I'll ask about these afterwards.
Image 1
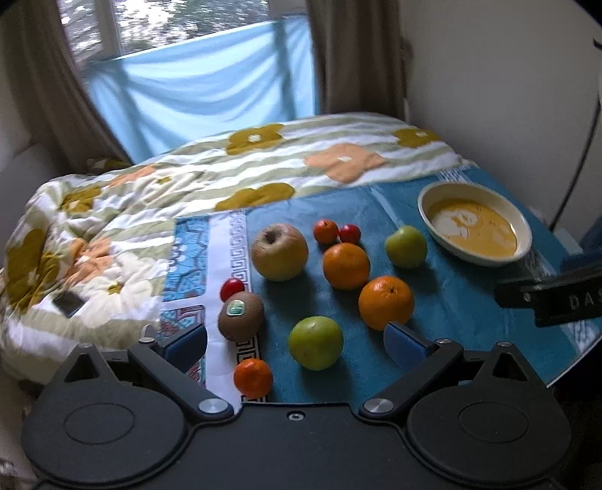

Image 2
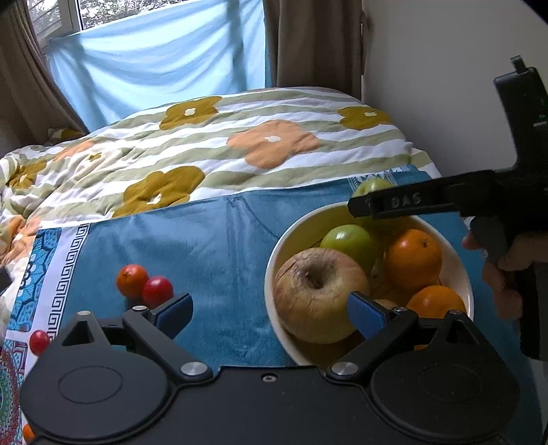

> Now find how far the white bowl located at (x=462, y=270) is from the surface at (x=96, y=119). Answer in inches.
Approx. 71.0 in.
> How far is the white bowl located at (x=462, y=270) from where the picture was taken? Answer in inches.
Approx. 7.8 in.
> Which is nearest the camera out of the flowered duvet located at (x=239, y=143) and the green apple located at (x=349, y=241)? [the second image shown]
The green apple.
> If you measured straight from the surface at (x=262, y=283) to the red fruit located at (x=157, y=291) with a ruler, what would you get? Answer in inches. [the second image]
Approx. 4.0 in.
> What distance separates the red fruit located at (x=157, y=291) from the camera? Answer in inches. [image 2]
Approx. 8.7 in.
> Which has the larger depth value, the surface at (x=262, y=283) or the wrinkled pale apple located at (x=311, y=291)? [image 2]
The surface at (x=262, y=283).
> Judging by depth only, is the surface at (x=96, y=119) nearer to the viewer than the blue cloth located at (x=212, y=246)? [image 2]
No.
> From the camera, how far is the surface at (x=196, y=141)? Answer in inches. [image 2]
Approx. 31.5 in.
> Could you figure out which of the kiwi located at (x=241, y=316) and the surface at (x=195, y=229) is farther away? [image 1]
The surface at (x=195, y=229).
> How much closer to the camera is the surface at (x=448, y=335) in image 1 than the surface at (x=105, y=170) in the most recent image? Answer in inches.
19.2 in.
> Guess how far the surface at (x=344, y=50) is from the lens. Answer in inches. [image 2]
Approx. 41.8 in.
